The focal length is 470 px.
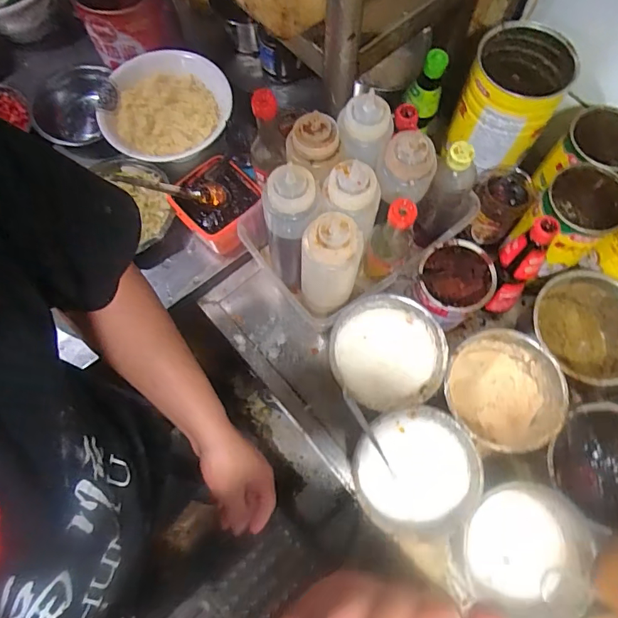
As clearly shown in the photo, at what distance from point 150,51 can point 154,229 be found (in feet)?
1.03

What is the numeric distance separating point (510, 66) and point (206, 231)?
49.9 cm

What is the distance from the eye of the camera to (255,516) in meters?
0.55

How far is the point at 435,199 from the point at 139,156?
45.5 cm

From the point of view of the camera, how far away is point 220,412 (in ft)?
1.70

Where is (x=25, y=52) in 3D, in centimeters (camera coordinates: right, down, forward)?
(-53.9, -48.8, 89.3)

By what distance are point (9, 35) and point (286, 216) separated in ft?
2.45

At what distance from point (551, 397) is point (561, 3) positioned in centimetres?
54.9

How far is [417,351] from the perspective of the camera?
0.66m

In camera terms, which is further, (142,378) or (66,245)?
(142,378)

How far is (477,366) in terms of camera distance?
2.307 feet

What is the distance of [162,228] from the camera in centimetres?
76.3

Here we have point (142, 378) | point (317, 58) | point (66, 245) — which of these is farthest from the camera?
point (317, 58)

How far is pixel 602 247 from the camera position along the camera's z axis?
64.2 centimetres

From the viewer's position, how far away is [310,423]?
2.286 feet

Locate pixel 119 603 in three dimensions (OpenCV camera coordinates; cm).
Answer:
(-50.0, 77.8, 124.0)

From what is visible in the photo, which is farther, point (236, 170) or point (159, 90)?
point (159, 90)

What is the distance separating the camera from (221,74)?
782mm

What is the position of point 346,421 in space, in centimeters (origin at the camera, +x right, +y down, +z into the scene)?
(5.4, 16.4, 68.1)

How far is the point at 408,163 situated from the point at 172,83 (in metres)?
0.49

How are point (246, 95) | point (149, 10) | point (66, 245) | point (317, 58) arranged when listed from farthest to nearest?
1. point (246, 95)
2. point (149, 10)
3. point (317, 58)
4. point (66, 245)

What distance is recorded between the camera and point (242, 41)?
0.88 meters

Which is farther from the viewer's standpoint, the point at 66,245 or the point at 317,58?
the point at 317,58
